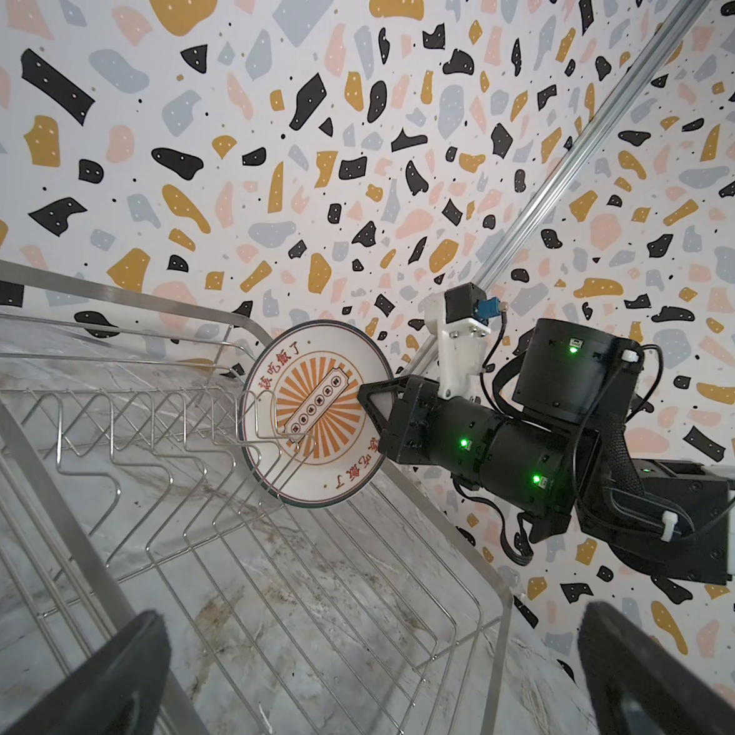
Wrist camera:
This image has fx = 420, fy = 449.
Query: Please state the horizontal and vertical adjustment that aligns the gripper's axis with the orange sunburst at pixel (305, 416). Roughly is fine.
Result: Left: 6 centimetres; down: 13 centimetres.
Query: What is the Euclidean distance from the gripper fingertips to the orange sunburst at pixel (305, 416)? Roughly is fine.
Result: Roughly 35 centimetres.
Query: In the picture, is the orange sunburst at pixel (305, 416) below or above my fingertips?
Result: Above.
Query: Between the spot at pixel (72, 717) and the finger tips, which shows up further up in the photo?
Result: The finger tips.
